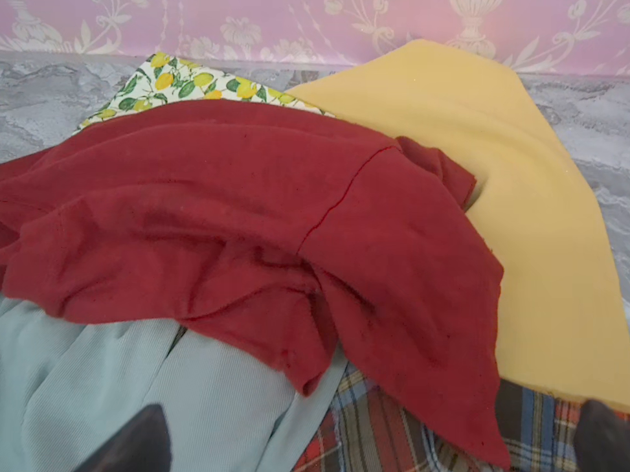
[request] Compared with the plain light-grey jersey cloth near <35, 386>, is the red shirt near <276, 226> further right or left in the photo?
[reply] right
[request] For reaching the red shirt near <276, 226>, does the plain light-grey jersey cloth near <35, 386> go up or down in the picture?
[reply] up
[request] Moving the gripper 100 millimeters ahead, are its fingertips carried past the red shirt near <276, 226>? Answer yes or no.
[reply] No
